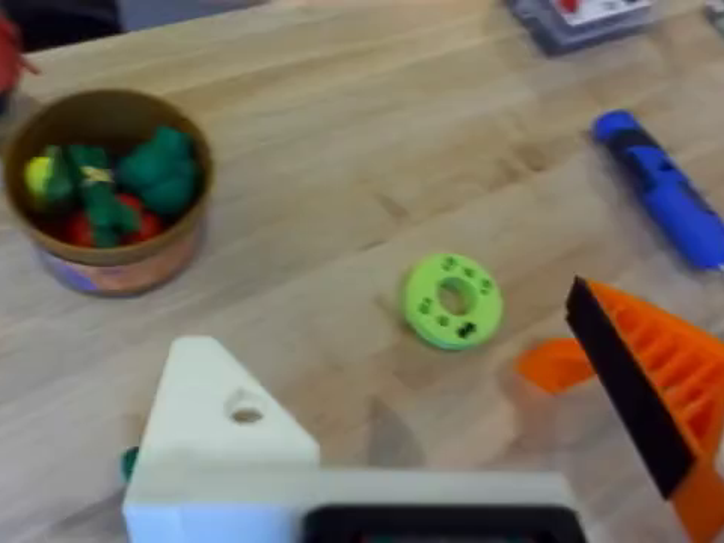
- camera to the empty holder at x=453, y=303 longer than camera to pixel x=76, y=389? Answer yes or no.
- Yes
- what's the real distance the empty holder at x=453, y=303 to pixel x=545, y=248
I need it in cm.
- 13.0 cm
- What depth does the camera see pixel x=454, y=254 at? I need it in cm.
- 53.5 cm
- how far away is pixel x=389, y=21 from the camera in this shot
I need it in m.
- 0.656 m
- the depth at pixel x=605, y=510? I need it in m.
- 0.464 m
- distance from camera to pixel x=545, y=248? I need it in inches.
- 22.4 in
